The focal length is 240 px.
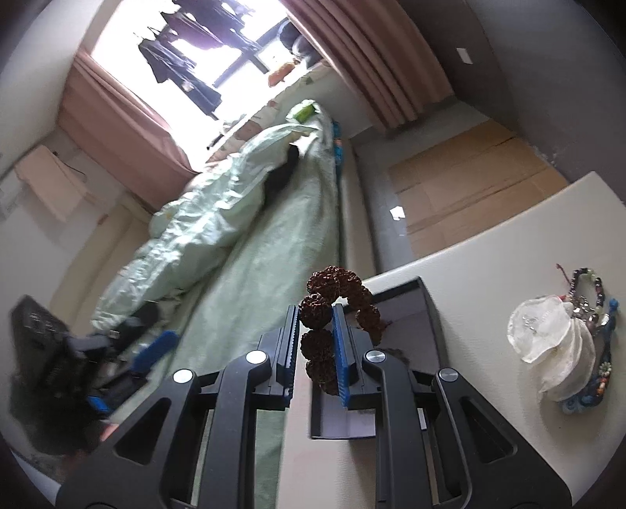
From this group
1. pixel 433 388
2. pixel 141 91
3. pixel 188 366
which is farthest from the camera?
pixel 141 91

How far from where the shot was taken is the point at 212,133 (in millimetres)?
2161

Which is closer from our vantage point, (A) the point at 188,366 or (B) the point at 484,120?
(A) the point at 188,366

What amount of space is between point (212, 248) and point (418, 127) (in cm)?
137.6

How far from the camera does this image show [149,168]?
1.60 metres

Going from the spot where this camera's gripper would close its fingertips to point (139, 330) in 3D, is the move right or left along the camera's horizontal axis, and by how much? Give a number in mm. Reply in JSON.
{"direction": "left", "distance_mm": 117}

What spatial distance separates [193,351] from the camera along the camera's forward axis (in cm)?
45.0

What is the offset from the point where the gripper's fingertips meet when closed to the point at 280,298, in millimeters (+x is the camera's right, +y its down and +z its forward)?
(-56, 40, 257)

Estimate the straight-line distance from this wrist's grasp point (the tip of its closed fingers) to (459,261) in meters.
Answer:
0.18

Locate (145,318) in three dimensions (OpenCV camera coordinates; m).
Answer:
(-0.113, 0.045, 0.128)

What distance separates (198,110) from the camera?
2041 millimetres

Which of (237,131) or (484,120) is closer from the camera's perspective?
(484,120)

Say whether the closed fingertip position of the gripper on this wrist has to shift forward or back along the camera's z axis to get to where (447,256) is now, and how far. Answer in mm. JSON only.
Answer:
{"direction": "forward", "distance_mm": 104}

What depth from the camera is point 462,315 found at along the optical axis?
186mm

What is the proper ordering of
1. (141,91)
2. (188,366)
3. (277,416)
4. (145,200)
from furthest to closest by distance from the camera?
(145,200) > (141,91) > (188,366) > (277,416)

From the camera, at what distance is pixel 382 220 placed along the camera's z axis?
102.4cm

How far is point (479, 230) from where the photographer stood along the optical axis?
2.214 ft

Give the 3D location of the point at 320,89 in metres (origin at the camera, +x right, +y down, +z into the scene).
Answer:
(0.041, -1.038, 1.298)

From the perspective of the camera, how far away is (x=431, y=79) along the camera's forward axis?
3.475 feet

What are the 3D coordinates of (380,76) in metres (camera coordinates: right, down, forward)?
(0.387, -1.010, 1.080)

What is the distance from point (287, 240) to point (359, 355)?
41.8cm

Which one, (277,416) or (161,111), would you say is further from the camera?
(161,111)

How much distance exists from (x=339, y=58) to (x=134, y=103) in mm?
1553

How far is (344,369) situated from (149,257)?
1311 mm

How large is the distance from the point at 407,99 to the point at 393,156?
1.351 feet

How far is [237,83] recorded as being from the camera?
2011mm

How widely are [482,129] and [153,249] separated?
190.5 centimetres
